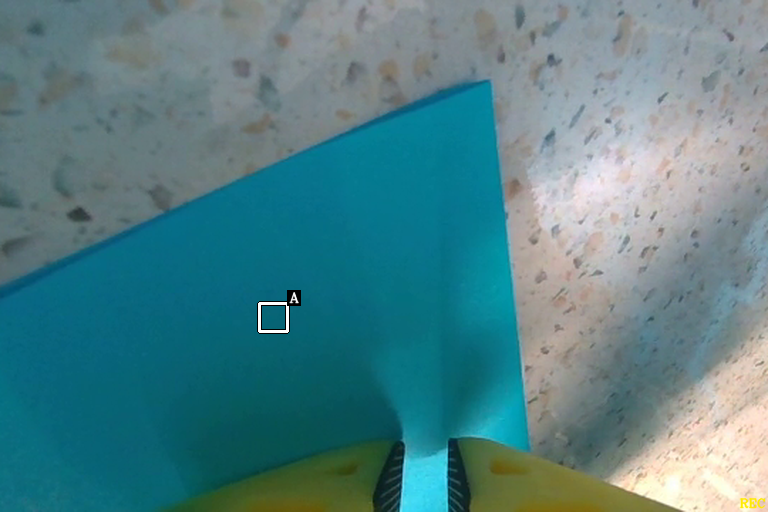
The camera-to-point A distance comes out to 6.5 cm.
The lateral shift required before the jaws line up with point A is 1.7 cm left.
